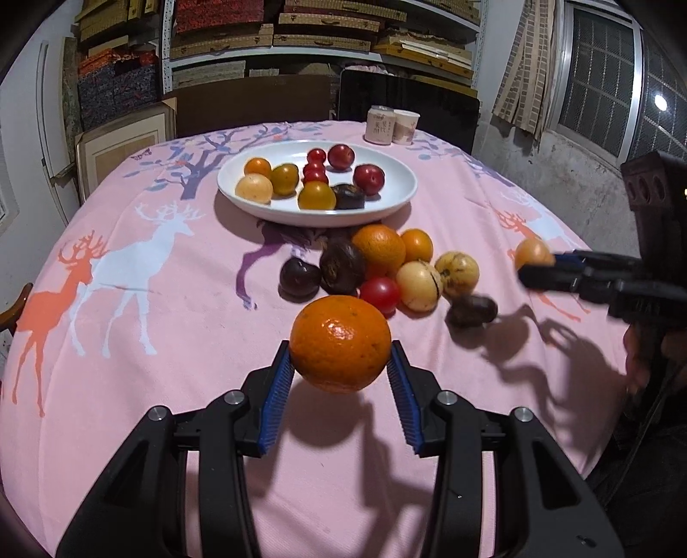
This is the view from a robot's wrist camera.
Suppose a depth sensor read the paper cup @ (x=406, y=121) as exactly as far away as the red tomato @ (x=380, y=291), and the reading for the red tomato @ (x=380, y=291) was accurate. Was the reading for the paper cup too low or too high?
too low
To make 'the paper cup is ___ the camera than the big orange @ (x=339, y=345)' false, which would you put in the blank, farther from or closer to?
closer to
